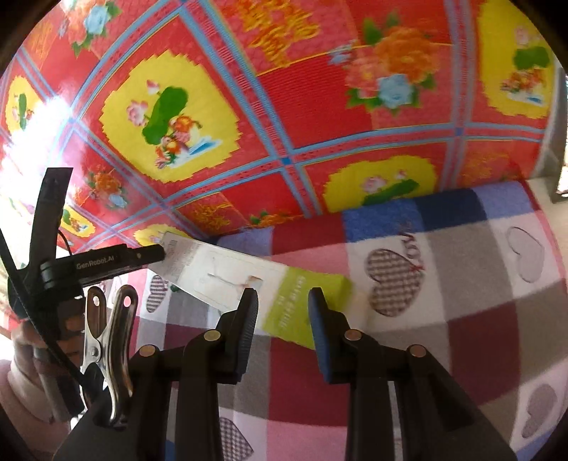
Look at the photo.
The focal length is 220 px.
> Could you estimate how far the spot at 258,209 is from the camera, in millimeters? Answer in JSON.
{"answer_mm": 221}
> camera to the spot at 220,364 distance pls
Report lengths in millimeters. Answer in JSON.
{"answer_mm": 68}
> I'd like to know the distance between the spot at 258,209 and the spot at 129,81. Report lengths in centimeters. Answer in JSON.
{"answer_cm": 17}
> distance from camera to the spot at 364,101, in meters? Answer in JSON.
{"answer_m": 0.11}
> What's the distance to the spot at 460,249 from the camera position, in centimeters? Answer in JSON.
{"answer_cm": 14}
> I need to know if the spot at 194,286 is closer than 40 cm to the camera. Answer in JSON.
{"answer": true}
